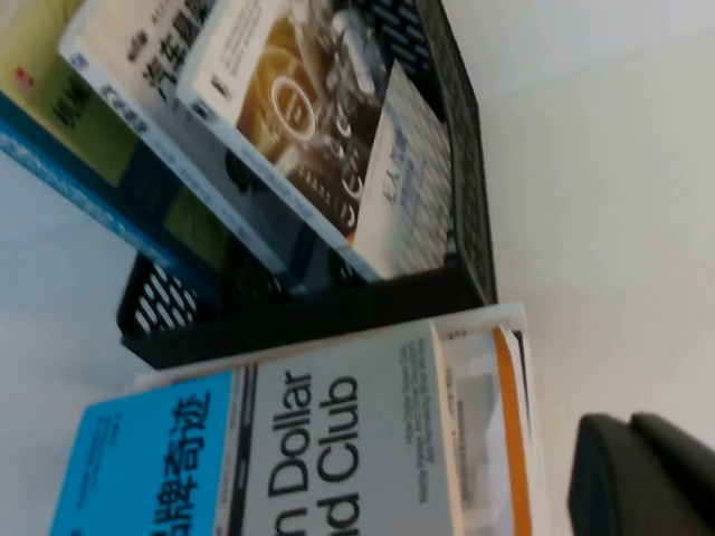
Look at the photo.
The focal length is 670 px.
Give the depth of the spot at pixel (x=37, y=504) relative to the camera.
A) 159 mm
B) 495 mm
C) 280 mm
B
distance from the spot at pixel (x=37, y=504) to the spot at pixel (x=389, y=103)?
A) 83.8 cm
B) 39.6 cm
B
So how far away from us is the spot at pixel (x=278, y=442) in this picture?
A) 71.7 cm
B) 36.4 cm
B
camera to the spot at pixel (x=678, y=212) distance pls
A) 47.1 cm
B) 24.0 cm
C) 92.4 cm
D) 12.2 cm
A
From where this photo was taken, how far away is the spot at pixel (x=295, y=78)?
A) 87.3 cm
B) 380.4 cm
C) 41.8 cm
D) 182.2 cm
C
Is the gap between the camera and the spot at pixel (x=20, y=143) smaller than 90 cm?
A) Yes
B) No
A
